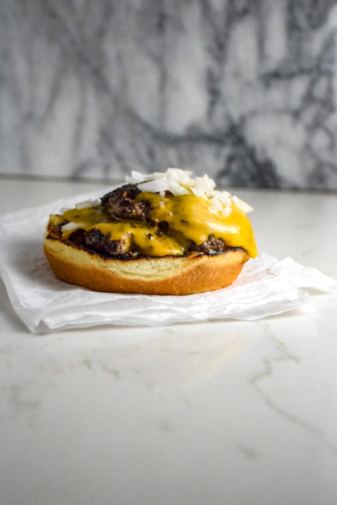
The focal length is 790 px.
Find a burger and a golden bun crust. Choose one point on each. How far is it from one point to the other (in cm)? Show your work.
Burger: pixel (153, 237), depth ≈ 41.6 cm
Golden bun crust: pixel (143, 270), depth ≈ 41.0 cm
Offset across the image ≈ 1.8 cm
Depth offset = 41.6 − 41.0 = 0.6 cm
Distance = √(offset across the image² + depth offset²) = √(1.8² + 0.6²) = 1.9 cm
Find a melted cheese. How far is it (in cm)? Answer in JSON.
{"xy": [179, 222], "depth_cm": 42.2}
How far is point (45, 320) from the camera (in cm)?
37.7
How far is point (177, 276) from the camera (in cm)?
41.7
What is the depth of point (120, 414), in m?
0.322
